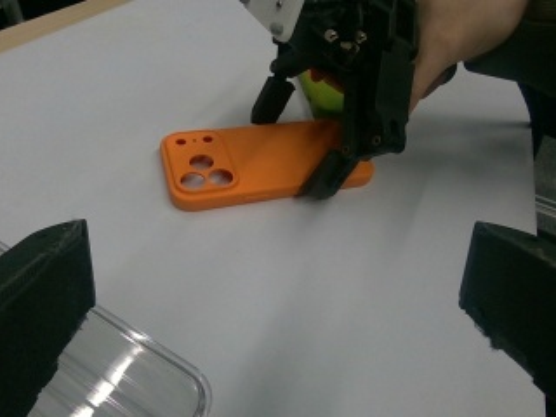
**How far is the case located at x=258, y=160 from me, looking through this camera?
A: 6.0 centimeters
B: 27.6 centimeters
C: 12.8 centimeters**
B

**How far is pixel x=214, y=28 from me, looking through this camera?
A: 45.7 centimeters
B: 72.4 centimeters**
A

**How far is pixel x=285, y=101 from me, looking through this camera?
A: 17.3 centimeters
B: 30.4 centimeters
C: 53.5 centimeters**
B

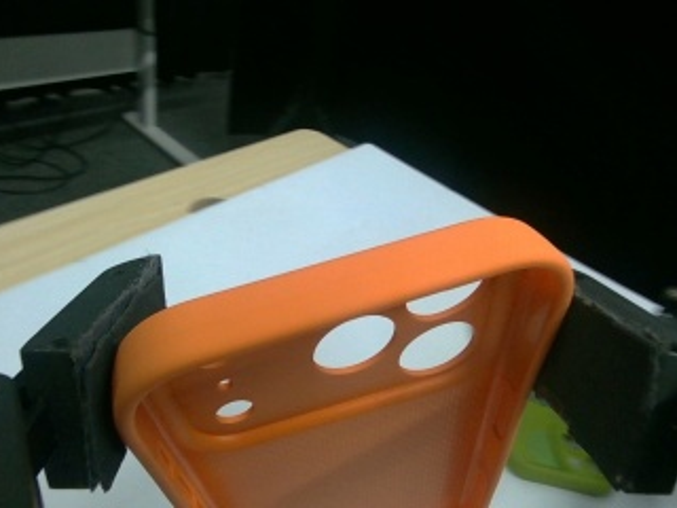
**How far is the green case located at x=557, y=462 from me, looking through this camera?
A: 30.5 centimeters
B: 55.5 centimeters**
A

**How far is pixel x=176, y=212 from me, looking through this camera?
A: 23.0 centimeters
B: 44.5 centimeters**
B

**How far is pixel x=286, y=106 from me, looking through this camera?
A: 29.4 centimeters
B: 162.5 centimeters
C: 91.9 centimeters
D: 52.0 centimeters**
B

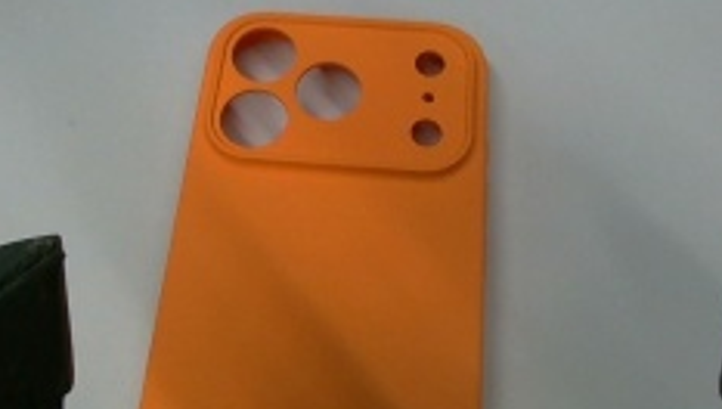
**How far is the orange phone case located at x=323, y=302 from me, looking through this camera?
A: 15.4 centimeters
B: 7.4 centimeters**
A

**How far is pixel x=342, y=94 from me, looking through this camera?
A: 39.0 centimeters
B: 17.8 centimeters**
B

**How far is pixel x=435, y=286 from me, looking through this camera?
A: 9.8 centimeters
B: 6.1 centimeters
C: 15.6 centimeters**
C

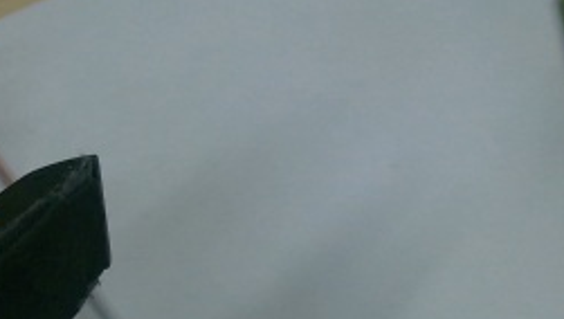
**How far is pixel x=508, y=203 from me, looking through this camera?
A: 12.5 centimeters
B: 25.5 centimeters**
B

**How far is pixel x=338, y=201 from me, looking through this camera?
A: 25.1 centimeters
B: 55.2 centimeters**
A

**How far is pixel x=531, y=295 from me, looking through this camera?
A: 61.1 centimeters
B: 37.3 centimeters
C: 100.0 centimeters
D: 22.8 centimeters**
D

